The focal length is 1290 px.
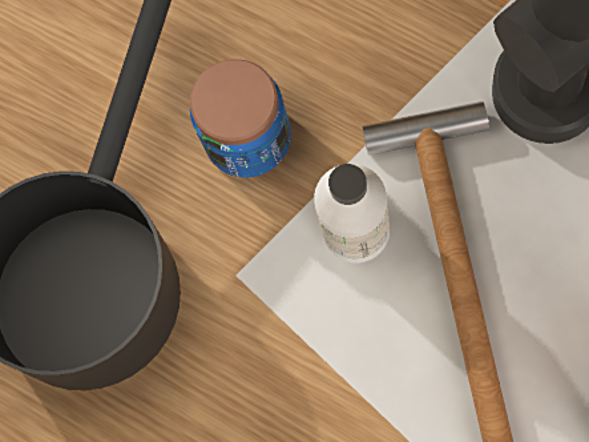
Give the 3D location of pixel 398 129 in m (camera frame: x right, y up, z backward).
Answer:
(0.091, 0.080, -1.135)

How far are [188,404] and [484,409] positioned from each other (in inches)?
9.96

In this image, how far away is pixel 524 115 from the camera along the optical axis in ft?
3.669

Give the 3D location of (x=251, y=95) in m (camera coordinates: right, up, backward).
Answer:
(-0.035, 0.105, -1.083)

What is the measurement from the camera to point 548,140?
1.134m

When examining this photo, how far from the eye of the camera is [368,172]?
1.044 meters

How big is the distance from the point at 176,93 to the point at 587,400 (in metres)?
0.460

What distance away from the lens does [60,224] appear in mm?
1164

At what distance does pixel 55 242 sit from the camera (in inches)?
45.67

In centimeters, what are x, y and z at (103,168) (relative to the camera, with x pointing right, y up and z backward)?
(-15.8, 4.3, -107.7)

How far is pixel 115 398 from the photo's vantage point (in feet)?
3.672

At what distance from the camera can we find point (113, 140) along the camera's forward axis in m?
1.079

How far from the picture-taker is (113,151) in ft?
3.541

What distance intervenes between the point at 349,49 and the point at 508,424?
1.221 ft

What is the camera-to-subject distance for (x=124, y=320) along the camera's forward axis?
113.4 cm
